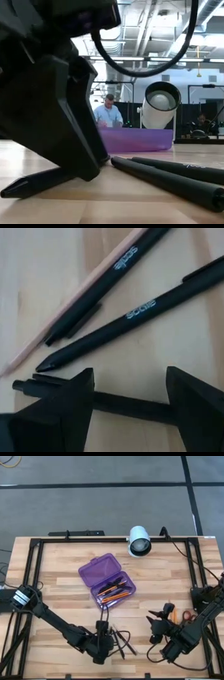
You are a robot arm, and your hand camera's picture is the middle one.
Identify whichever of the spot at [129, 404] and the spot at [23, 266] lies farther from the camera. Farther: the spot at [23, 266]
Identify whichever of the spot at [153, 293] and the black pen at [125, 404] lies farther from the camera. Farther: the spot at [153, 293]
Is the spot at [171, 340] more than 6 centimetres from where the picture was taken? Yes.
